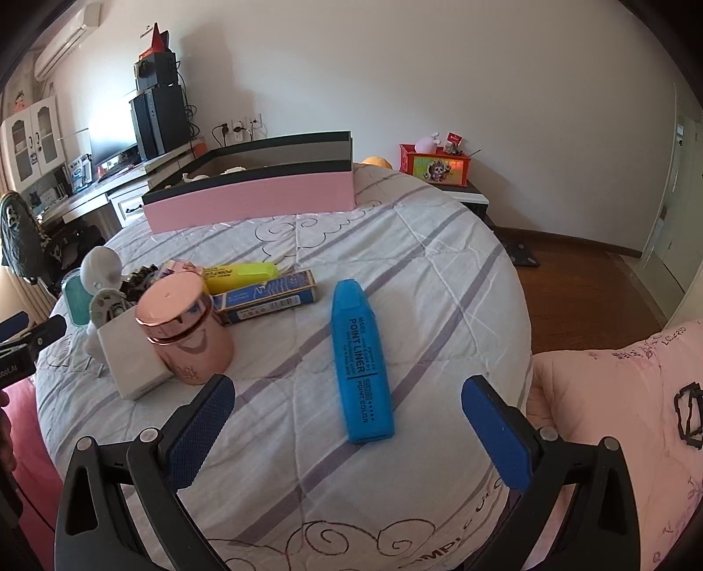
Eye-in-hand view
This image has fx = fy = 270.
Range to the point at <243, 480>?
(A) 99 mm
(B) 58 mm
=> A
Where along the depth axis is the point at <570, 301>, counting from the camera?
(A) 785 mm
(B) 1148 mm
(C) 1680 mm
(D) 2457 mm
=> B
The point at <415, 81> closer than 2000 mm to the lens?
(A) Yes
(B) No
=> A
Depth to the point at <536, 287>, please.
(A) 271 mm
(B) 1239 mm
(C) 580 mm
(D) 2647 mm
=> B
Which sits closer to the camera, the point at <503, 98> or the point at <427, 273>, in this frame?
(A) the point at <427, 273>
(B) the point at <503, 98>
=> A
In this photo, does the point at <301, 399> lie less than 60 mm from the point the shot was taken from?
(A) Yes
(B) No
=> B
Kindly provide the distance between the point at <415, 81> and the point at <570, 301>.
(A) 1454 mm
(B) 817 mm
(C) 4605 mm
(D) 2587 mm
=> A
